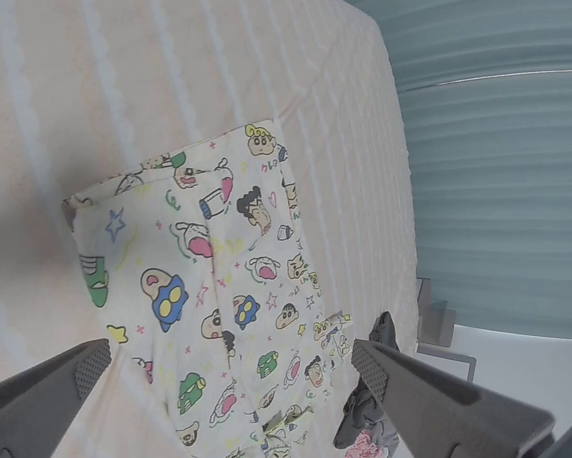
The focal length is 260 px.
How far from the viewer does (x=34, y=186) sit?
132 mm

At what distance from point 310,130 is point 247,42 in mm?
183

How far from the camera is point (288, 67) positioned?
0.39 m

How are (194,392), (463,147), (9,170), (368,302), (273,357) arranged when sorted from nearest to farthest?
(9,170), (194,392), (273,357), (368,302), (463,147)

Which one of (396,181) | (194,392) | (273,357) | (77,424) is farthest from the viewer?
(396,181)

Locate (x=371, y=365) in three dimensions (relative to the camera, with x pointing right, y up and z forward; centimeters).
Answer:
(3.3, -5.0, 9.1)

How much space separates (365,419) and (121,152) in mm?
895

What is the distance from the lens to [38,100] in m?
0.13

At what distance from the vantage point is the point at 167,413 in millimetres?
226

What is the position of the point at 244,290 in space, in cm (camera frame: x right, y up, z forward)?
(-5.1, -7.7, 31.9)

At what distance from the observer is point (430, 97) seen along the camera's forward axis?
1.21 meters

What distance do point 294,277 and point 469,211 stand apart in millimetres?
1485

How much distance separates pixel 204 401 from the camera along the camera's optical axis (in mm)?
262

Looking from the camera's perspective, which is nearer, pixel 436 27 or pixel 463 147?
pixel 436 27

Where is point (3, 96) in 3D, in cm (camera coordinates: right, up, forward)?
(-19.8, 9.7, 10.2)

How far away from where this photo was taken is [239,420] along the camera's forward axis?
1.010ft

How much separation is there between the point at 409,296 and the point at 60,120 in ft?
4.88

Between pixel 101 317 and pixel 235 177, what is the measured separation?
0.20 metres

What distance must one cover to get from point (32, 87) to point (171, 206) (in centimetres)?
15.8

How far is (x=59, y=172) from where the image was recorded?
0.15 meters

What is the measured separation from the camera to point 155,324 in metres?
0.20

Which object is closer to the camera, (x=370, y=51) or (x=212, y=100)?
(x=212, y=100)
